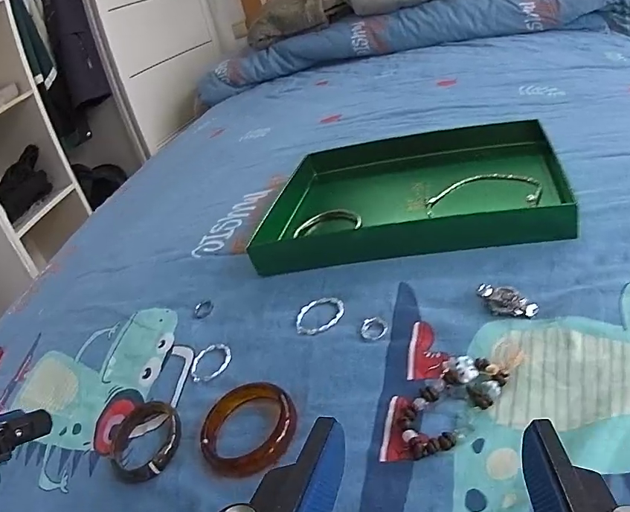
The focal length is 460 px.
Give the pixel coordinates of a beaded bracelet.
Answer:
(452, 404)

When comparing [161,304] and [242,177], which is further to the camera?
[242,177]

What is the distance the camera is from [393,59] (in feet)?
4.15

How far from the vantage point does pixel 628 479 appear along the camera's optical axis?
17.5 centimetres

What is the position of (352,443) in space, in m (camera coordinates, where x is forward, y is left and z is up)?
(0.266, -0.020, -0.115)

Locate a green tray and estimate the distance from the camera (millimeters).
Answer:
[408,240], 385 millimeters

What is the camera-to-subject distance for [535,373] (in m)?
0.25

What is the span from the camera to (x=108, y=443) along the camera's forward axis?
1.169 ft

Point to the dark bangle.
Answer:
(122, 448)

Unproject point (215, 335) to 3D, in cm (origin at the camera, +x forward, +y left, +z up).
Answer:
(41.3, 9.4, -7.0)

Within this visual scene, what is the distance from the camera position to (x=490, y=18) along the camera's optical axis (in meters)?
1.21

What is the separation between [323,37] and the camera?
142.5 cm

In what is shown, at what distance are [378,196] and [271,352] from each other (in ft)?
0.74

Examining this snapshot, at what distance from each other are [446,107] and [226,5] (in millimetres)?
1745

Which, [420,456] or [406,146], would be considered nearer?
[420,456]

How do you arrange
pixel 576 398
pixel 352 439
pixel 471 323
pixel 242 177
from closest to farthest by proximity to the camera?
1. pixel 576 398
2. pixel 352 439
3. pixel 471 323
4. pixel 242 177

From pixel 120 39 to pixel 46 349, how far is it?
4.737 feet

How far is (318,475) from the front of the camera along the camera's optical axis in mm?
93

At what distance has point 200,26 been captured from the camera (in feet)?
6.55

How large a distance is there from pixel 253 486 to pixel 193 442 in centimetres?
7.4
